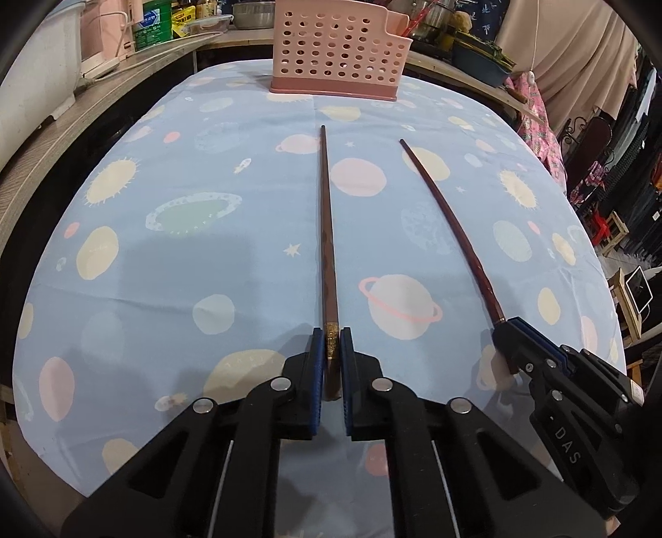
**Question:** When you look at this picture and think about how far things are from the camera, which would you say is nearer, the spot at pixel (x=232, y=371) or the spot at pixel (x=163, y=243)?
**Answer:** The spot at pixel (x=232, y=371).

**Question:** Looking at this photo, would you say the spot at pixel (x=264, y=127) is nearer to the camera than the spot at pixel (x=527, y=259)? (Y/N)
**Answer:** N.

**Question:** Calculate the distance from the spot at pixel (x=408, y=96) to the spot at pixel (x=491, y=231).
**Answer:** 29 cm.

**Question:** Quick one: the spot at pixel (x=408, y=96) nearer the lens than the spot at pixel (x=220, y=171)? (Y/N)
**Answer:** N.

**Question:** How far would I have to move to get from the spot at pixel (x=264, y=127) to the spot at pixel (x=232, y=371) in a straight line?
**Answer:** 22 cm.

